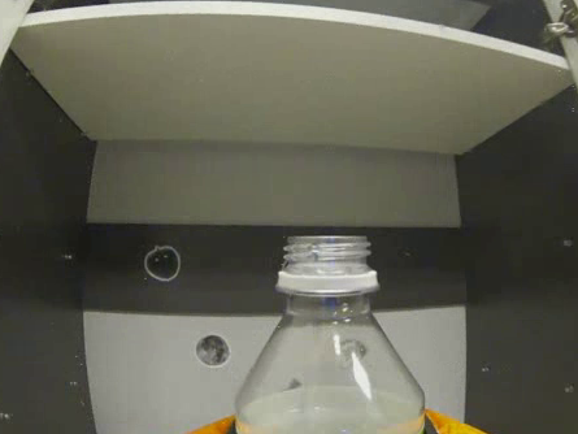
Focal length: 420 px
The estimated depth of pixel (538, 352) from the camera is 15 inches.
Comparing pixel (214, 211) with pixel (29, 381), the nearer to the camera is pixel (29, 381).
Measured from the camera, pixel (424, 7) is 18 inches away.
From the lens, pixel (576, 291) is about 13 inches away.
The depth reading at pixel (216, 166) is 21 inches.
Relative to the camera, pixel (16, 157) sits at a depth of 12 inches.
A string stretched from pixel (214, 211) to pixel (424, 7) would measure 16 inches.
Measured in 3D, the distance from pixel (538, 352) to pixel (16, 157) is 22 inches.
